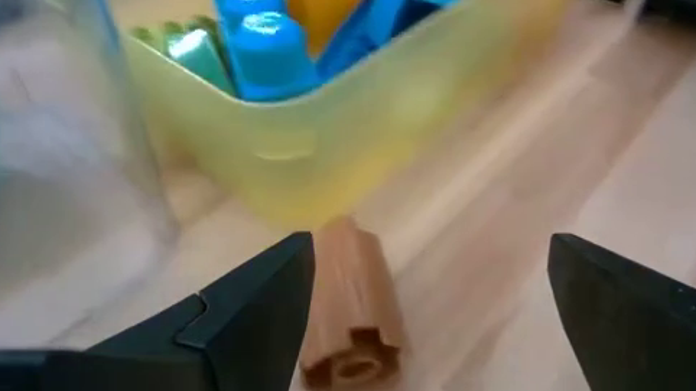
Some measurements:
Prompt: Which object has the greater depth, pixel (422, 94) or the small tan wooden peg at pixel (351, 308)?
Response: pixel (422, 94)

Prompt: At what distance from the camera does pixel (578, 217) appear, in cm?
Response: 18.0

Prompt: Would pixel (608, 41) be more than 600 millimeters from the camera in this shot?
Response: no

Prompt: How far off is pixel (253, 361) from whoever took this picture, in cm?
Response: 7.4

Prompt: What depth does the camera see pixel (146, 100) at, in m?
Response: 0.202

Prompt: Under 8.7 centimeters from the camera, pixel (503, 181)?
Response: no

